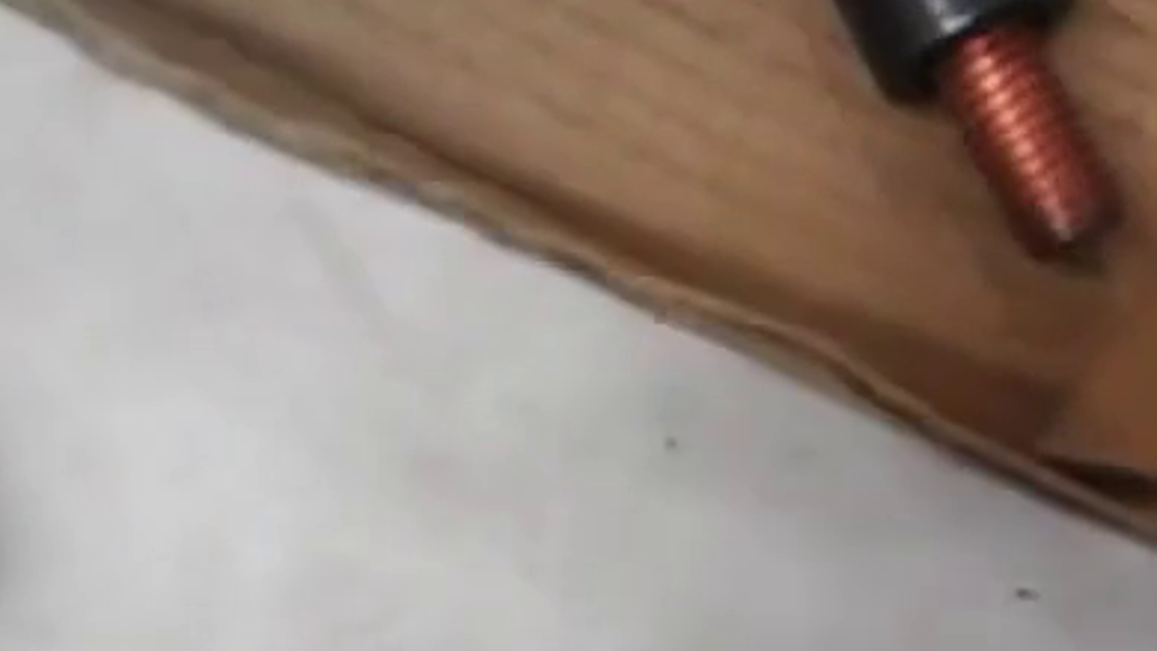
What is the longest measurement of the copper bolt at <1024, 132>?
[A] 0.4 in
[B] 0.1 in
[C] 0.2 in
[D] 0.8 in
D
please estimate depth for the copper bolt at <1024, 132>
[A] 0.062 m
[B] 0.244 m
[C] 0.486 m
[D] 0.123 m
D
